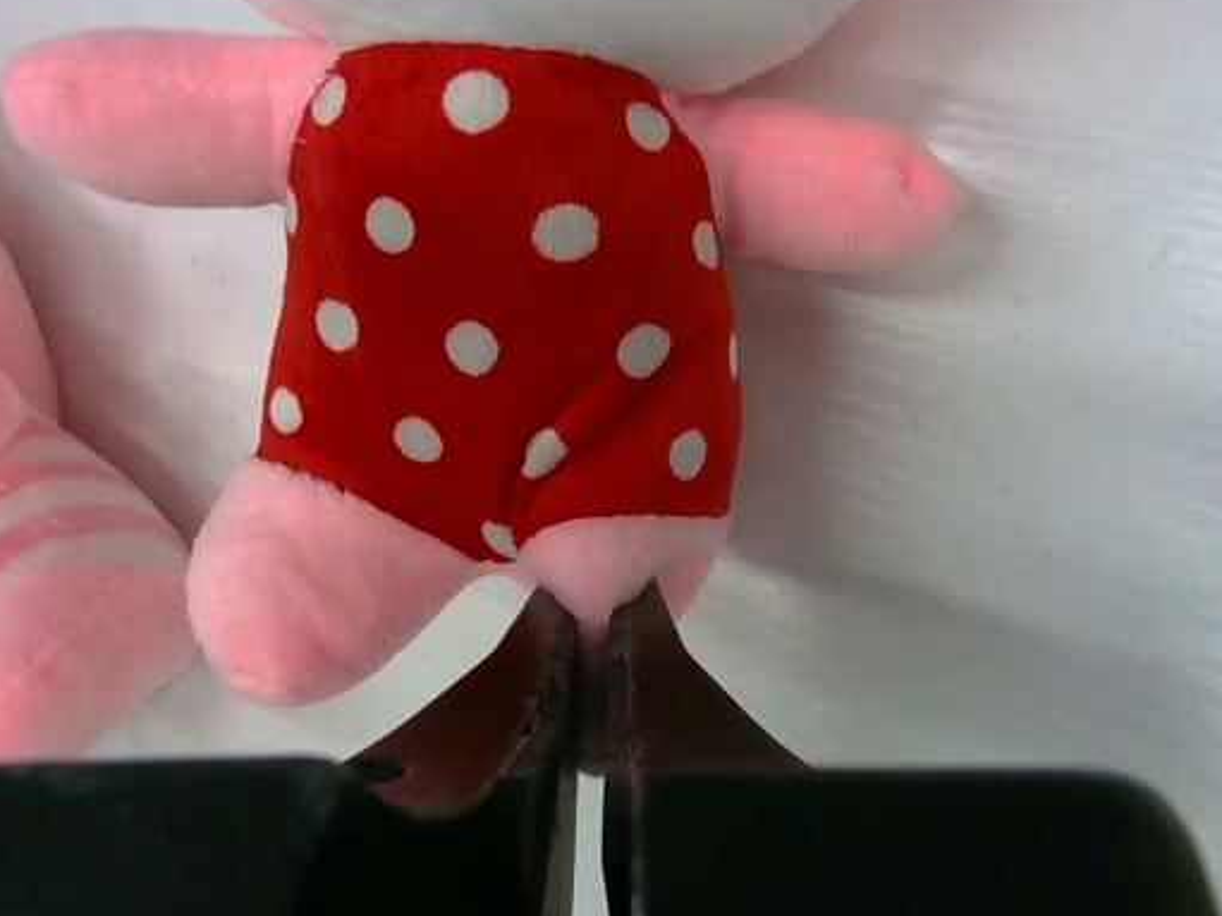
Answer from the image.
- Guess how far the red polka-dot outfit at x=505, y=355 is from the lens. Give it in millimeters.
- 131 millimeters
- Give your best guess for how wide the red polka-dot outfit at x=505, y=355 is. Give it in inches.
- 2.5 inches
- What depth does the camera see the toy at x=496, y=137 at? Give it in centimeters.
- 12.1 centimeters
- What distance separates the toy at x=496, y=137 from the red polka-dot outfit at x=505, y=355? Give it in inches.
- 1.1 inches
